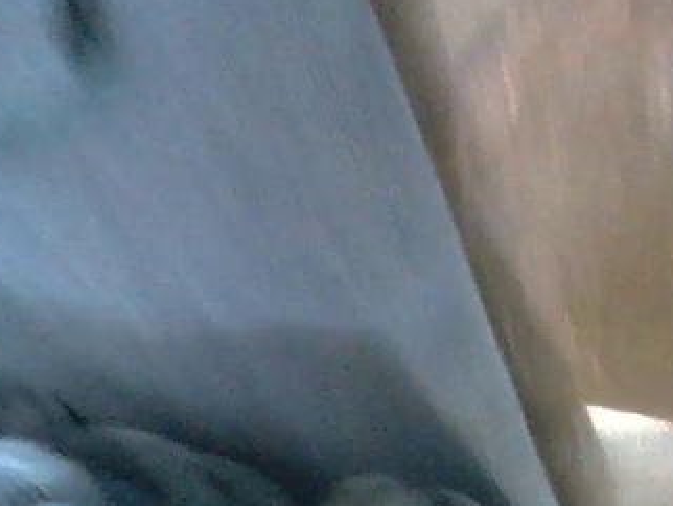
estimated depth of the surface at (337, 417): 12.0 centimetres
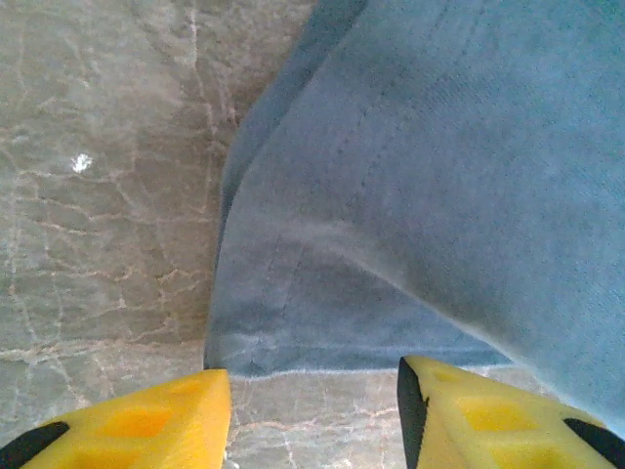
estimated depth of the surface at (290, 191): 8.4 centimetres
